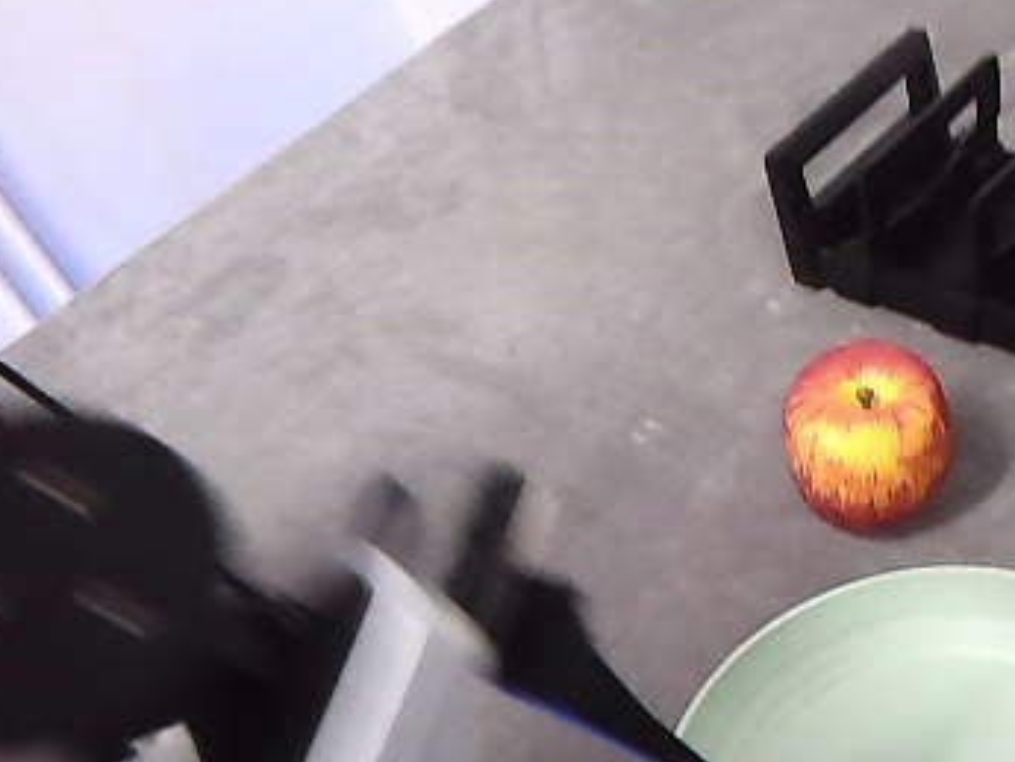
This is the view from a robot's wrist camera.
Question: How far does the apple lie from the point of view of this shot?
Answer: 521 mm

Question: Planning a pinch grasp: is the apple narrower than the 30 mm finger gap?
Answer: no

